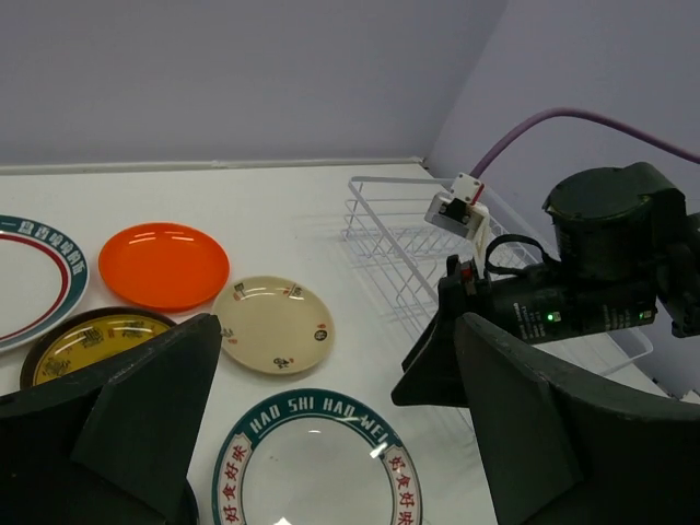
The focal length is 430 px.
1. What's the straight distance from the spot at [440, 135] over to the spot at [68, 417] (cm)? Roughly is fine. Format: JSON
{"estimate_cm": 109}
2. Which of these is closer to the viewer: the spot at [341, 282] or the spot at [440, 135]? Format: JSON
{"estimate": "spot at [341, 282]"}
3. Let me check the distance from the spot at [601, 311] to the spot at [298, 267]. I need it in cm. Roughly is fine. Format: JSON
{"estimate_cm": 42}
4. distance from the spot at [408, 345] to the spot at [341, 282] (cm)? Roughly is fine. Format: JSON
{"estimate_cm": 13}
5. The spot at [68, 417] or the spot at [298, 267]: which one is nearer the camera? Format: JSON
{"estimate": "spot at [68, 417]"}
